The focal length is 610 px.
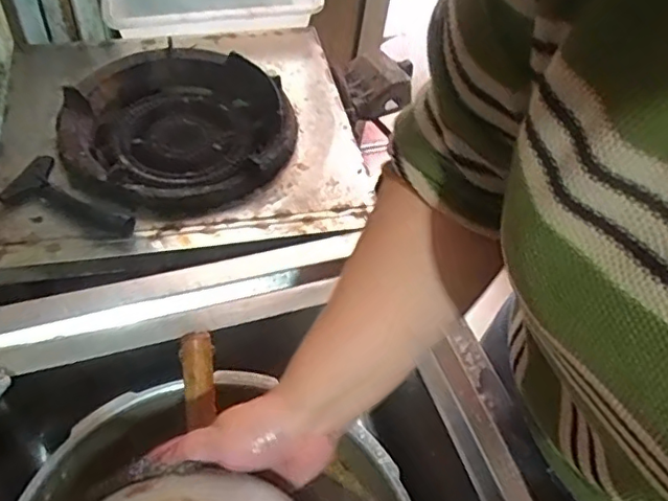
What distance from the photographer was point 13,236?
0.72 m

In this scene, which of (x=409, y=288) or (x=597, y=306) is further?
(x=409, y=288)

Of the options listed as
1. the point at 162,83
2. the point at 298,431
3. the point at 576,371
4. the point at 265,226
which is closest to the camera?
the point at 576,371

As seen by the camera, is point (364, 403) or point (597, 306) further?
point (364, 403)

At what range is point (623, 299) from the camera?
240 mm

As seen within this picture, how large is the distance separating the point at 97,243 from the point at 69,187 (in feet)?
0.34

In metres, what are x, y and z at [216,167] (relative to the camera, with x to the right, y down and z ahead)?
(-0.172, -0.120, 0.877)

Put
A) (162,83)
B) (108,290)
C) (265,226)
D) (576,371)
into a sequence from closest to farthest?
(576,371), (108,290), (265,226), (162,83)

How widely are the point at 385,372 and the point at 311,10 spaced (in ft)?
2.65

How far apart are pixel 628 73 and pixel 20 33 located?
45.49 inches

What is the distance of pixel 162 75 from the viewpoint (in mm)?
958

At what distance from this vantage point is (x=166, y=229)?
761 mm

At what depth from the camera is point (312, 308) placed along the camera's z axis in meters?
0.64

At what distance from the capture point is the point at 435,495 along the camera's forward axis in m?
0.70

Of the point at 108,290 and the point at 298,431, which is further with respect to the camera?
the point at 108,290

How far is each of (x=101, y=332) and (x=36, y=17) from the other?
2.679 feet

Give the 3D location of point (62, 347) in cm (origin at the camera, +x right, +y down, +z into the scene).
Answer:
(-26.4, 9.4, 57.3)

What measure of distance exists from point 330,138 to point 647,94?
0.71 m

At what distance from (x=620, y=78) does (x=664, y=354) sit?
9.9 centimetres

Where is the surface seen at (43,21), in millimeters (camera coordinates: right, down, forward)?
(-567, -446, 1138)

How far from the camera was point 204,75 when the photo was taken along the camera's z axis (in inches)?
38.34

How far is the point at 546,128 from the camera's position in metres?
0.26

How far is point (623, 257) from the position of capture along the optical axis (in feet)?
0.77
